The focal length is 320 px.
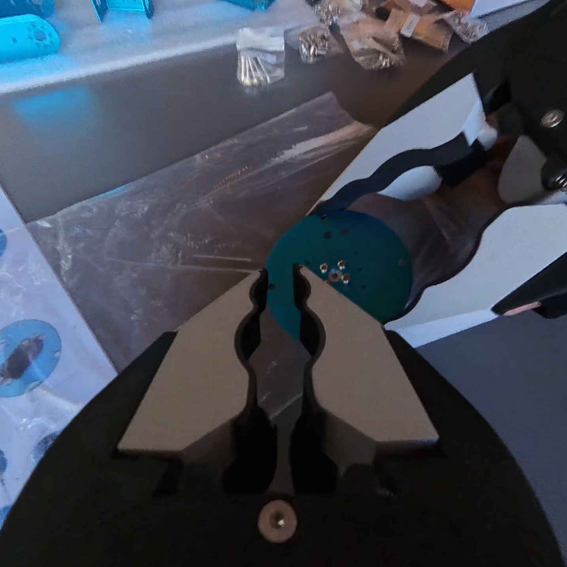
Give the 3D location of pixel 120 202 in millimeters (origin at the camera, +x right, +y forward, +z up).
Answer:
(-105, 210, 52)

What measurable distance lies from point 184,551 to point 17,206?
24.1 cm

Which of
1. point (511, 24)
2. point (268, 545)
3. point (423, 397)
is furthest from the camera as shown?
point (511, 24)

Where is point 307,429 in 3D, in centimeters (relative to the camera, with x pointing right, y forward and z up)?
(1.2, 15.0, -7.1)

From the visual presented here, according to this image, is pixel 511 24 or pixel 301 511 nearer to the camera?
pixel 301 511

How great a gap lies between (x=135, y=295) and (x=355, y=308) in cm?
13.1

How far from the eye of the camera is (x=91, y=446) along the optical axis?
62 mm

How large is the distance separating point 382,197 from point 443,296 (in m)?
0.105

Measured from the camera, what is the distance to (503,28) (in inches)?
5.23

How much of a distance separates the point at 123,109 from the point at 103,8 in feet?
0.408

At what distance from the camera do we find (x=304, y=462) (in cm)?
14.3

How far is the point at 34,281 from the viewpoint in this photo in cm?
18.3

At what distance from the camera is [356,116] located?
252 millimetres

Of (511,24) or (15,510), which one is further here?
(511,24)

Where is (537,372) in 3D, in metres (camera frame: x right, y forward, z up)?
(0.134, 0.164, -0.047)

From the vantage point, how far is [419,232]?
20.4 cm

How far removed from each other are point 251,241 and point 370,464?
0.507 ft

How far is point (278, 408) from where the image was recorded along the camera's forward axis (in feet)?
0.505

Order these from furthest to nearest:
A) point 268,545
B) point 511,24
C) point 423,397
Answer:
point 511,24
point 423,397
point 268,545

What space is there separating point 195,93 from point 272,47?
8.1 cm

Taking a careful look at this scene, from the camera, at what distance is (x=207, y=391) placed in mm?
75

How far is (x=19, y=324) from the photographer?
0.561ft

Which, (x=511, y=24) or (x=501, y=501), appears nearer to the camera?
(x=501, y=501)
